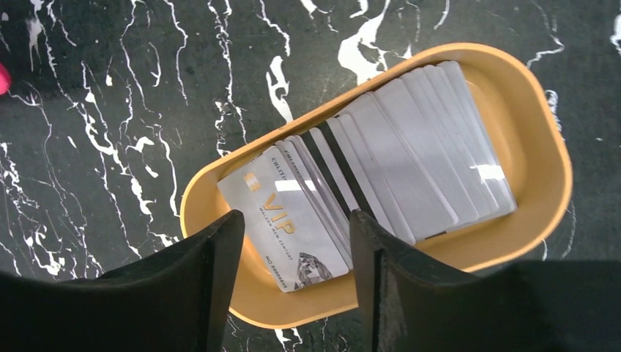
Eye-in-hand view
distance camera the point at (x=326, y=237)
A rough figure will do.
=> The depth is 7 inches.
I want the one farther from the camera, the point at (x=499, y=240) or the point at (x=168, y=237).
=> It would be the point at (x=168, y=237).
Taking depth into account, what's the distance between the point at (x=195, y=264) and the point at (x=499, y=240)? A rough figure will do.
=> Looks like 6 inches.
